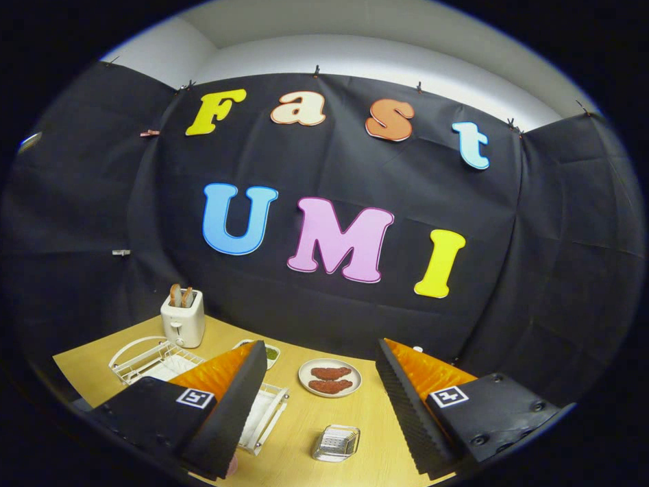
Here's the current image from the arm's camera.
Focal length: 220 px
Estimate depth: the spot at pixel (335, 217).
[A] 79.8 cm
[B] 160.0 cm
A
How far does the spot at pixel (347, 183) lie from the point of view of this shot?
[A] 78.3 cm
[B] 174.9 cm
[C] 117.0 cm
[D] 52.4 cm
A
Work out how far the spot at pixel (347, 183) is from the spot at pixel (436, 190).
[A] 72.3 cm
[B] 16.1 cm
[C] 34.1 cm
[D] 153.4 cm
C
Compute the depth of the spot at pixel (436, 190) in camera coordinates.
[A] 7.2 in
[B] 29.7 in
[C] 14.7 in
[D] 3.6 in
B
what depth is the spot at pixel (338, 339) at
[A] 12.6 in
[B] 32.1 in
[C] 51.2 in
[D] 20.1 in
B
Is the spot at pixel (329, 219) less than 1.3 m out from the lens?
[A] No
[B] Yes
B
